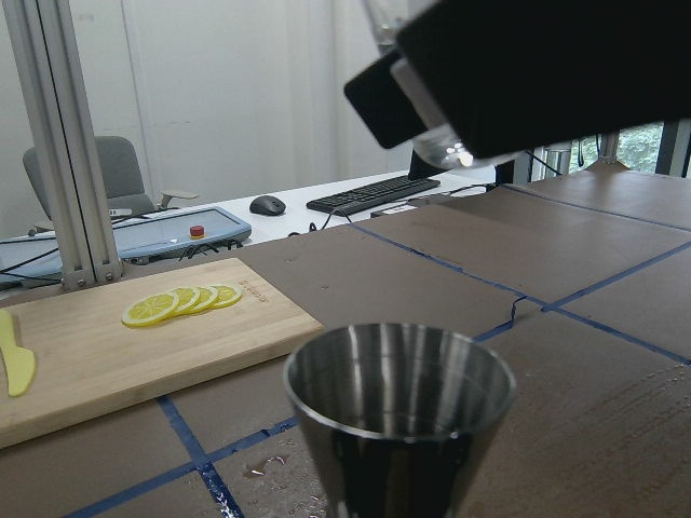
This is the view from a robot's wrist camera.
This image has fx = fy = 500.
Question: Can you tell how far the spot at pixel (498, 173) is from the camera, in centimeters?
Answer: 117.9 cm

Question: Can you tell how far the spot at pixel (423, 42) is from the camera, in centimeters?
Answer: 8.3 cm

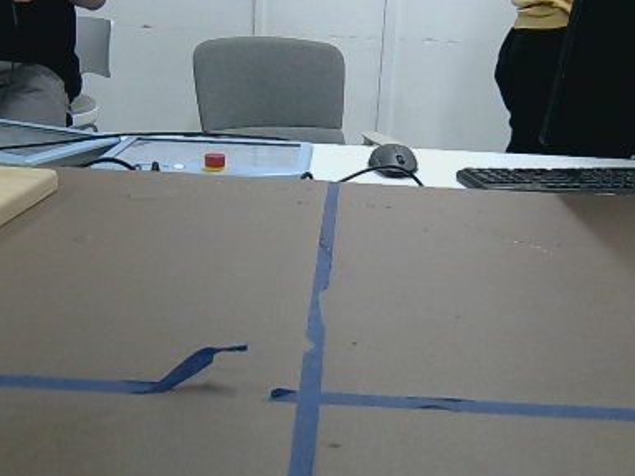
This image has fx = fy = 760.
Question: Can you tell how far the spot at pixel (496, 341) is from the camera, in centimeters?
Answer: 41.4 cm

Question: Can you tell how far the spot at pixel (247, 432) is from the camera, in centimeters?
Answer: 31.8 cm

